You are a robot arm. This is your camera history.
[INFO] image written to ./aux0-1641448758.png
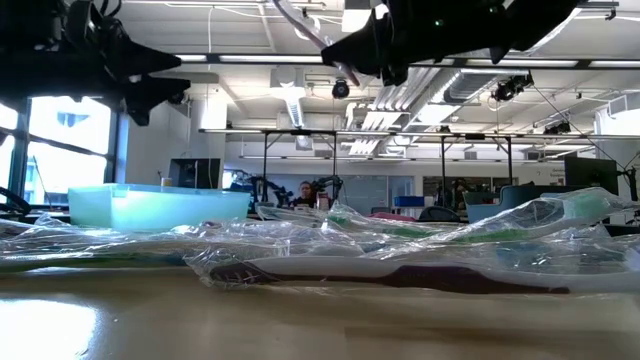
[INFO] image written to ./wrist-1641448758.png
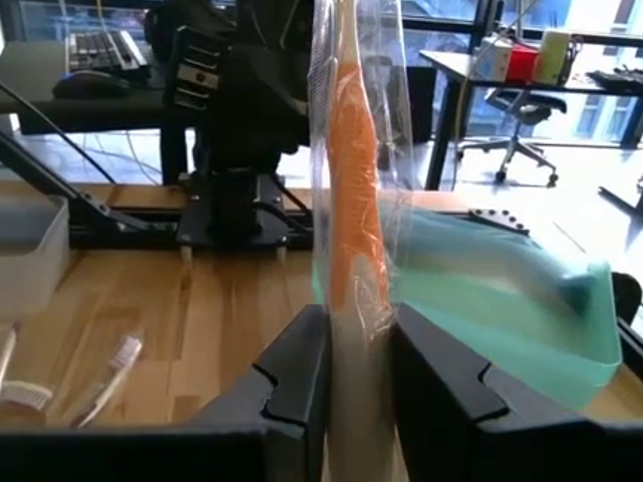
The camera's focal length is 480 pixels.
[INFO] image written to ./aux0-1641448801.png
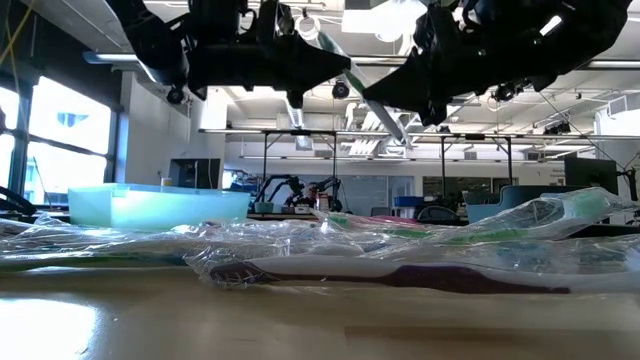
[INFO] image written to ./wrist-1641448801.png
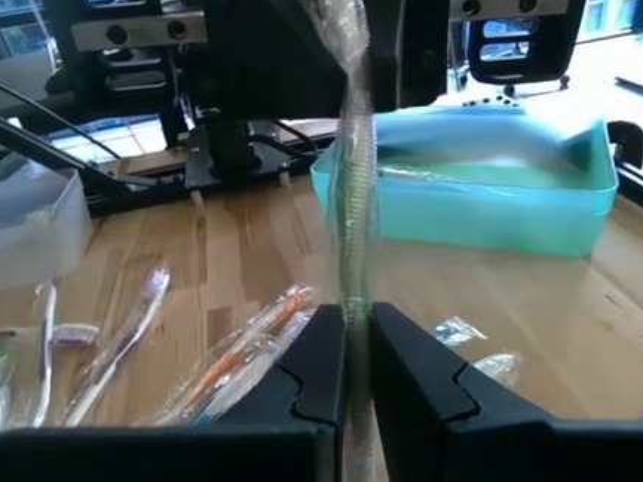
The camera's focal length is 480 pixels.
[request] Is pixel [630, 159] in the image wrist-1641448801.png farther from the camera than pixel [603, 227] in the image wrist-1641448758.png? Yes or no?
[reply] No
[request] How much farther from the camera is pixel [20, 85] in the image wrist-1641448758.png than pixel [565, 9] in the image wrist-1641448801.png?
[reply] 66.6 cm
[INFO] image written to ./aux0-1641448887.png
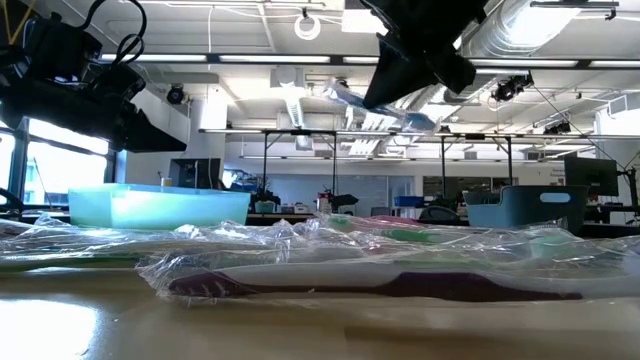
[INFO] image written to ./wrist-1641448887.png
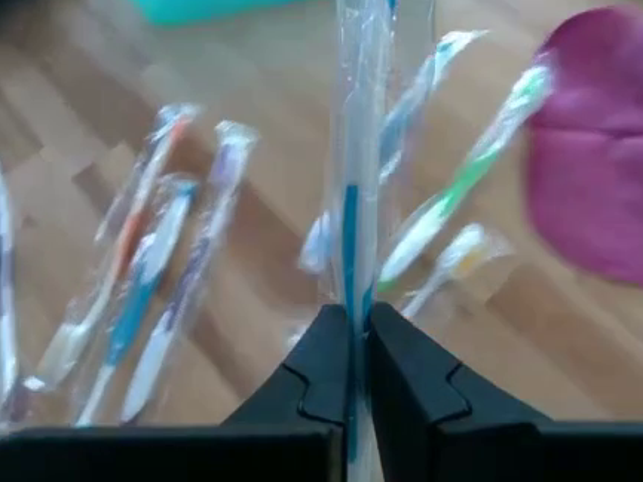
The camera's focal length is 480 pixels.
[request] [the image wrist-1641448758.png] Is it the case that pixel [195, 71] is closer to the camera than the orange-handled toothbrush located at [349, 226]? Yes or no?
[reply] No
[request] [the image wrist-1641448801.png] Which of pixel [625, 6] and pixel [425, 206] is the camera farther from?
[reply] Pixel [625, 6]
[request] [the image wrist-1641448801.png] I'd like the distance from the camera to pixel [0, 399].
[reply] About 32.9 cm
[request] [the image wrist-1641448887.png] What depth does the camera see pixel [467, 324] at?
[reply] About 25.9 cm
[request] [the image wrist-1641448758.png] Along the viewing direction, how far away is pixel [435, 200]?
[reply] About 74.0 cm
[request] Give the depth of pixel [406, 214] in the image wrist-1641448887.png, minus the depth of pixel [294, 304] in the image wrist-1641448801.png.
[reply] -9.6 cm
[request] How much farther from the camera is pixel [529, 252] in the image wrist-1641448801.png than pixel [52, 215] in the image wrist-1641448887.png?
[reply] 9.4 cm
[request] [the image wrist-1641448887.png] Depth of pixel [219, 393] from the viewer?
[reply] About 25.6 cm
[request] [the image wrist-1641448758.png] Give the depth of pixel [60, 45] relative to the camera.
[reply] About 116.5 cm
